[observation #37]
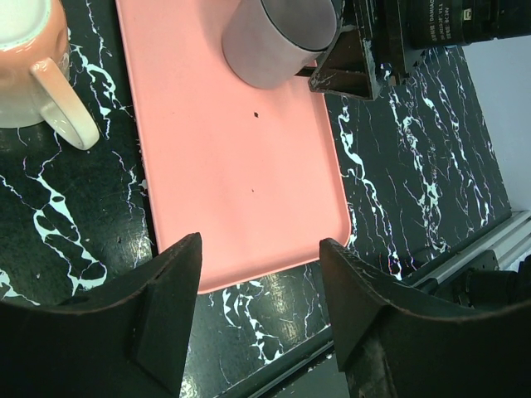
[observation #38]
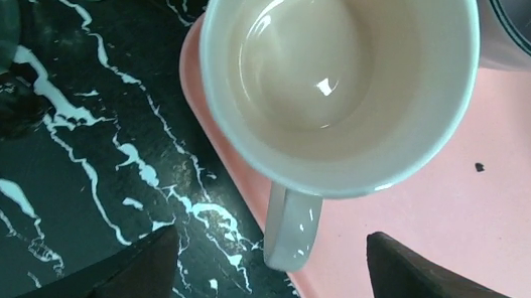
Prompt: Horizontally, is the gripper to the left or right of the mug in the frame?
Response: Left.

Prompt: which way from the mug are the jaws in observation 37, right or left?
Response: Right.

